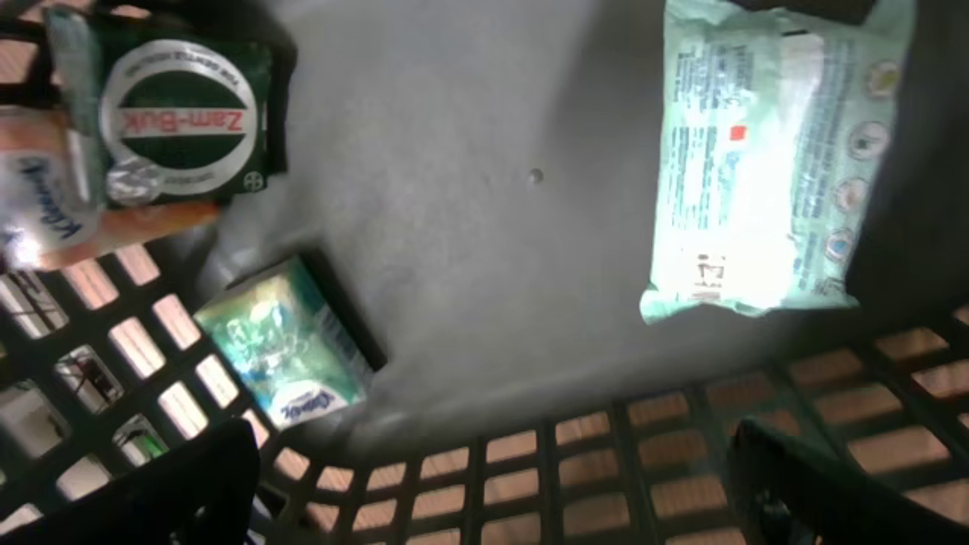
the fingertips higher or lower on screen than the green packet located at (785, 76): lower
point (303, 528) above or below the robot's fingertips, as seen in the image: below
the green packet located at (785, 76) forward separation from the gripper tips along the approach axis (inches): 4.2
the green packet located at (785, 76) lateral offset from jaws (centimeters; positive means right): +10.1
